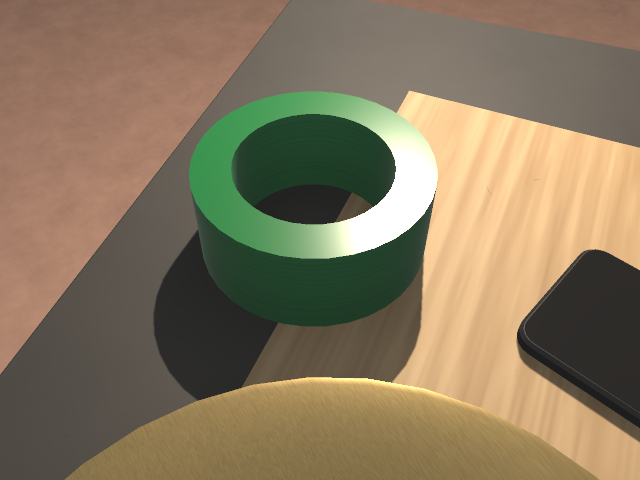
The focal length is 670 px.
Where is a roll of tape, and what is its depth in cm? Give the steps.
Position in the image: (313, 255)
Edge pixels: (194, 209), (431, 209)
Size in pixels = 431 - 194 = 237 px
True size: about 10.3 cm
Depth = focal length * true size / size in pixels = 670 * 10.3 / 237 = 29.1 cm
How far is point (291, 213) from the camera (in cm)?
35.4
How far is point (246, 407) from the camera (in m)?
0.26
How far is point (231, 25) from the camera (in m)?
1.79
